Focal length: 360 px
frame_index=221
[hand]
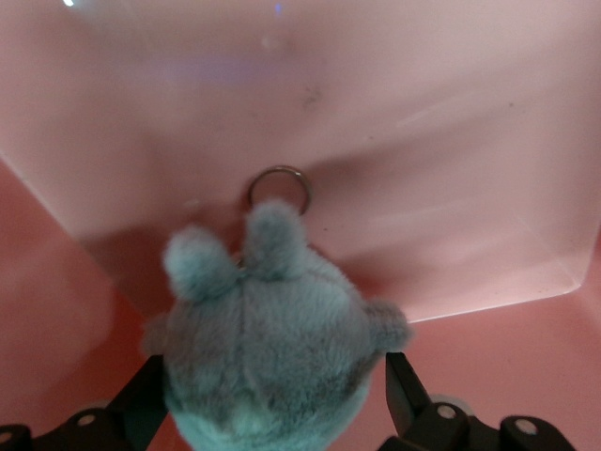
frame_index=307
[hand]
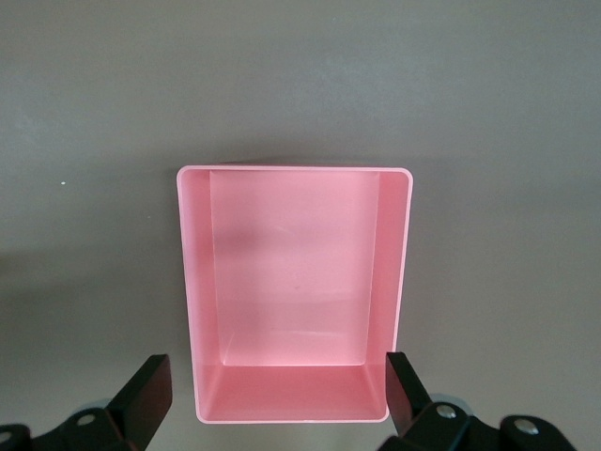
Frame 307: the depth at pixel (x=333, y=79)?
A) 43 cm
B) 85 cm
A) 43 cm
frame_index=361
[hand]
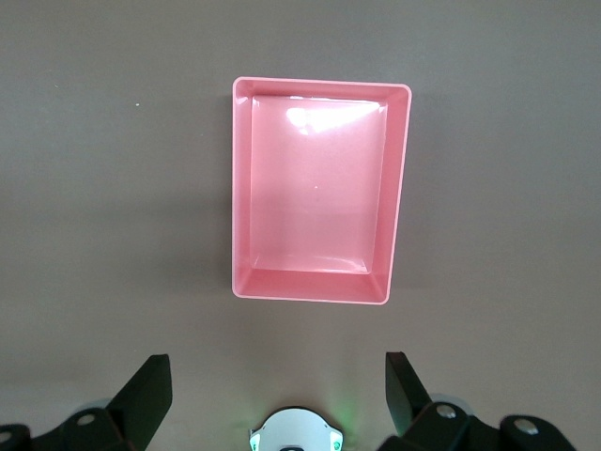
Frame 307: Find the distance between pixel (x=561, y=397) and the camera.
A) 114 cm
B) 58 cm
B) 58 cm
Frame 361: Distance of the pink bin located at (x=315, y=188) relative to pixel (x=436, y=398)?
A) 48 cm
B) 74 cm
A) 48 cm
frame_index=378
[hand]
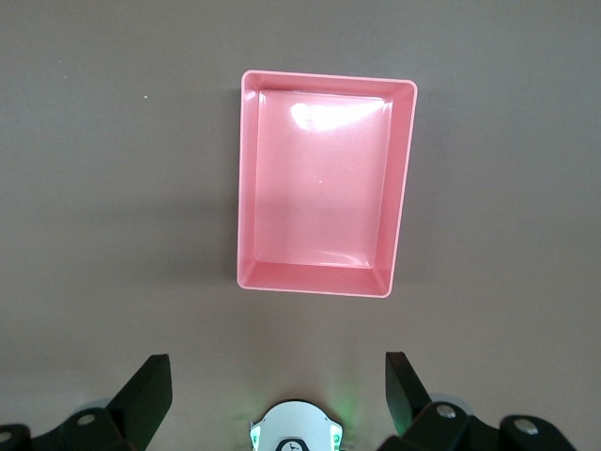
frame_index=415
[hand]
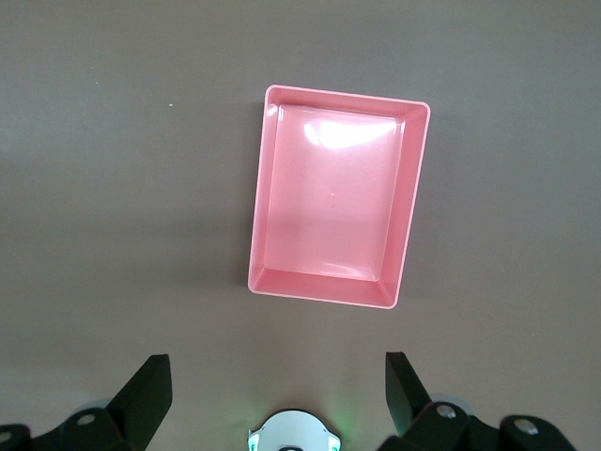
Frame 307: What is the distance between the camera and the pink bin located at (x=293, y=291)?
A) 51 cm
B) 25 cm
A) 51 cm
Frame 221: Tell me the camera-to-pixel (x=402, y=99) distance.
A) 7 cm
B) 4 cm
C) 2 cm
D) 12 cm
D) 12 cm
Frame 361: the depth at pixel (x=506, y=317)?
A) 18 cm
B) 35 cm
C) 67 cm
C) 67 cm
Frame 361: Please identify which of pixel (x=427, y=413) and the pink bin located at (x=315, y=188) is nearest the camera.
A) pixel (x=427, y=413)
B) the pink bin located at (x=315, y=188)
A) pixel (x=427, y=413)
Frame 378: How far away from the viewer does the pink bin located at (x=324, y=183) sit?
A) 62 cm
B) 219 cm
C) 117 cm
A) 62 cm
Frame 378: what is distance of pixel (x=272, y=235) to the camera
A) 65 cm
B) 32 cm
A) 65 cm
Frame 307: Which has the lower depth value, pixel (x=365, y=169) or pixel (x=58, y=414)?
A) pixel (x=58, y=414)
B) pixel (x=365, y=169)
B) pixel (x=365, y=169)
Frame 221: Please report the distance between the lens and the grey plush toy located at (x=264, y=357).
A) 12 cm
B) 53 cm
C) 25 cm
A) 12 cm
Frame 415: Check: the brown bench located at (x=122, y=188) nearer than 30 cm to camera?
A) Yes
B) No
B) No
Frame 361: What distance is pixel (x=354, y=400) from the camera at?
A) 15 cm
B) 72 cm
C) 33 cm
B) 72 cm
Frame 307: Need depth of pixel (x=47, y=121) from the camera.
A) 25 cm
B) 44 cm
B) 44 cm
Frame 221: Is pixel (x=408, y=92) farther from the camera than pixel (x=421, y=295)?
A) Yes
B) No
B) No
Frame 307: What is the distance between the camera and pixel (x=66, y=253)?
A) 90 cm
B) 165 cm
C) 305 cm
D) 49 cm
D) 49 cm
